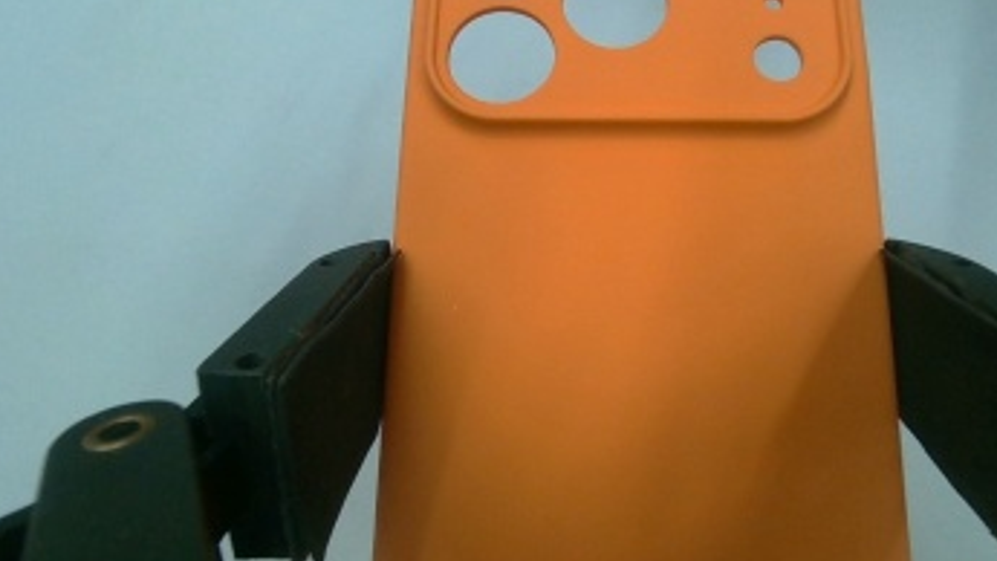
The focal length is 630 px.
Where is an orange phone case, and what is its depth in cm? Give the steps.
Location: (640, 417)
Opposite edges: (397, 240), (879, 240)
Size in the image = 879 − 397 = 482 px
Real size ≈ 6.6 cm
Depth = focal length × real size ÷ size in the image = 630 × 6.6 ÷ 482 = 8.6 cm
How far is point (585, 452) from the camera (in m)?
0.080
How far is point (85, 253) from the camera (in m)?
0.215
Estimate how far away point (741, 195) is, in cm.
8.7
